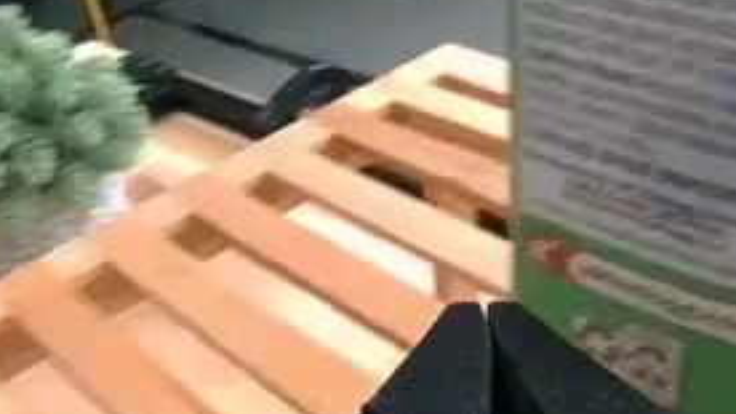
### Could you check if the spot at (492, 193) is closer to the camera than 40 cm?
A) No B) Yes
B

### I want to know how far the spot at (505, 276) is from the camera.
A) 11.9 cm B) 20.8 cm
B

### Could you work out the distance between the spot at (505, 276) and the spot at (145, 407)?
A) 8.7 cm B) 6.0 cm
A

